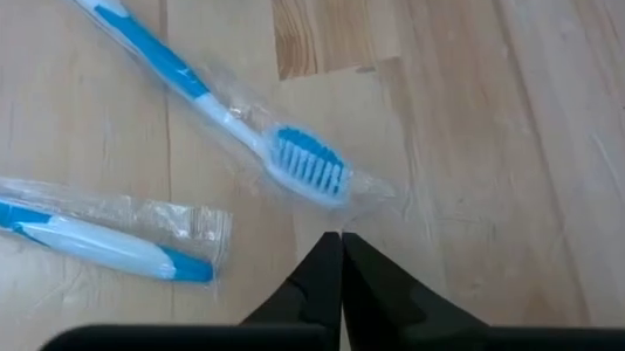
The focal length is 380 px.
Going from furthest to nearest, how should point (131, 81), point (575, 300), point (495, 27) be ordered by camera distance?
1. point (131, 81)
2. point (495, 27)
3. point (575, 300)

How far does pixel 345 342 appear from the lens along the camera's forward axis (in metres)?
0.11

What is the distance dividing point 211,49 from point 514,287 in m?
0.13

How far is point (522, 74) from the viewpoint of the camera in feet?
0.40

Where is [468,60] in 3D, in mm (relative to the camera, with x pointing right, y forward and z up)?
(51, 126, 38)

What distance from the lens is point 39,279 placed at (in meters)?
0.13

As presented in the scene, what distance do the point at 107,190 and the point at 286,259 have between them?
73 millimetres

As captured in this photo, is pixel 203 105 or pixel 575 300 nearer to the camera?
pixel 575 300

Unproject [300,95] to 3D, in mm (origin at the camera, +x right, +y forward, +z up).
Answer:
(-4, 134, 28)

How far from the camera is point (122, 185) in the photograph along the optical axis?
0.14 meters

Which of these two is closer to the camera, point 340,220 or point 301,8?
point 340,220

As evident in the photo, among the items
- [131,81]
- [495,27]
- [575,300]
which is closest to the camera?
[575,300]

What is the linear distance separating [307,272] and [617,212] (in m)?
0.09

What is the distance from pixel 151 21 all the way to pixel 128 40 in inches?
0.51

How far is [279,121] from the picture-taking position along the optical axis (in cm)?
13.3

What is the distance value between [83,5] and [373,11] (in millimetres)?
123

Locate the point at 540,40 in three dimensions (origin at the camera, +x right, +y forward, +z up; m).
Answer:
(0.073, 0.124, 0.044)

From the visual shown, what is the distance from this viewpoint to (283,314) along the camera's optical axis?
0.06 m

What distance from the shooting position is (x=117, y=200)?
136mm

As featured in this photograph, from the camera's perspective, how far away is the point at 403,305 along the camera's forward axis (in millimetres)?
64

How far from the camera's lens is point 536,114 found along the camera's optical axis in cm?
11.8

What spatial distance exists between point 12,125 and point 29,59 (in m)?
0.03

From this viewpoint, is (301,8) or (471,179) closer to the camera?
(471,179)
